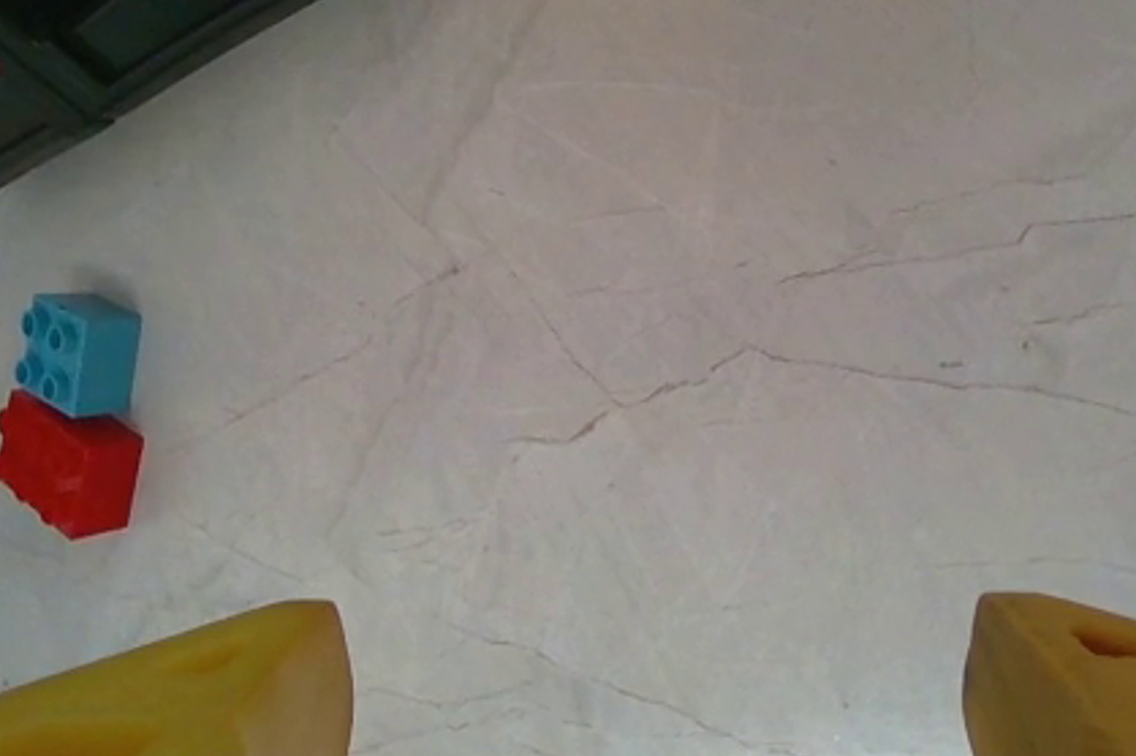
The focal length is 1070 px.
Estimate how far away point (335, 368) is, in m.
0.292
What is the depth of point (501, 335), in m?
0.260
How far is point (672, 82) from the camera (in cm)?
23.4
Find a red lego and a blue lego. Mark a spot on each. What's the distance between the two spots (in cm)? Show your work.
Red lego: at (61, 466), depth ≈ 33.0 cm
Blue lego: at (80, 360), depth ≈ 32.7 cm
Offset in the image plane ≈ 3.4 cm
Depth offset = 33.0 - 32.7 = 0.3 cm
Straight-line distance = √(offset in the image plane² + depth offset²) = √(3.4² + 0.3²) = 3.4 cm
